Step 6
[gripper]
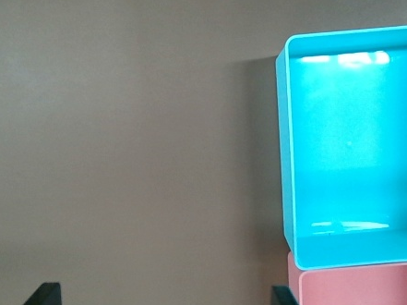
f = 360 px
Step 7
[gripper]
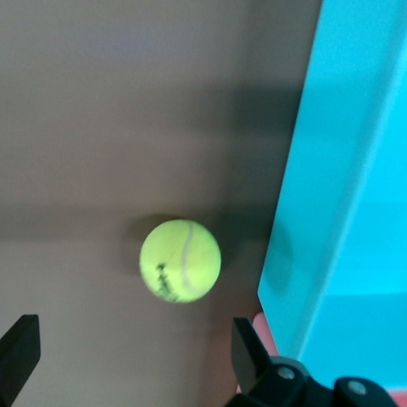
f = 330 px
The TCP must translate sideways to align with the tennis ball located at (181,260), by three centimetres right.
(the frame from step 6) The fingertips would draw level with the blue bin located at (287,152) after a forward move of thirty-five centimetres.
